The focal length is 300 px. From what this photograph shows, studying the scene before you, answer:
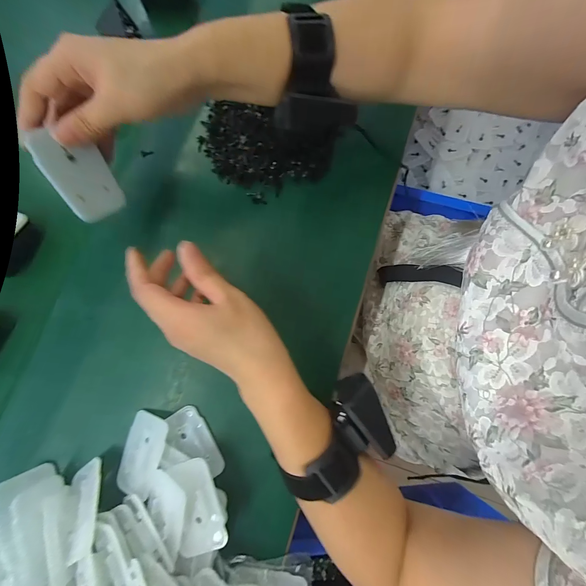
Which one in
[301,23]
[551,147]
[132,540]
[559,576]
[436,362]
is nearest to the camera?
[559,576]

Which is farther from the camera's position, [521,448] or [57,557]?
[57,557]

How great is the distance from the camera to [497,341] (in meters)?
0.22

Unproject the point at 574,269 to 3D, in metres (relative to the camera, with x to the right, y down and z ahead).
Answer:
(0.165, -0.014, 0.174)

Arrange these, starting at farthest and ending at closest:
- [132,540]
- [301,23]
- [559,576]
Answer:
[132,540], [301,23], [559,576]

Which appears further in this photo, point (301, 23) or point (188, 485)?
point (188, 485)

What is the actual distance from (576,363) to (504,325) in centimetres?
5.1

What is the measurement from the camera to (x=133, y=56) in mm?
199

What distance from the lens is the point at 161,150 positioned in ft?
1.11

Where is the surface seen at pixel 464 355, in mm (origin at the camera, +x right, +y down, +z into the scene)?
(138, 50, 238)

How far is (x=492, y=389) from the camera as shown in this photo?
21.0 cm

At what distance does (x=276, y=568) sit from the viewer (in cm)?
26.3

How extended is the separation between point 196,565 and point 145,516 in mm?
57

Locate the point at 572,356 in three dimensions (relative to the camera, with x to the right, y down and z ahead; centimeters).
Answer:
(16.3, 3.7, 17.2)

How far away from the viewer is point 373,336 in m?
0.40

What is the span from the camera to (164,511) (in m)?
0.24

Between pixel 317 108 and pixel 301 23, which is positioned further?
pixel 317 108

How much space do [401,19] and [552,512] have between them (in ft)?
1.10

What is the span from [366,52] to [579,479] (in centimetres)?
31.3

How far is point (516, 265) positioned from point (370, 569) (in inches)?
9.58

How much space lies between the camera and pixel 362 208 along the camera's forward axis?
0.43 metres

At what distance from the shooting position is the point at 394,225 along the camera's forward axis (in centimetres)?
46.2

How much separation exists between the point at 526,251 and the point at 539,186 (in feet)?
0.15
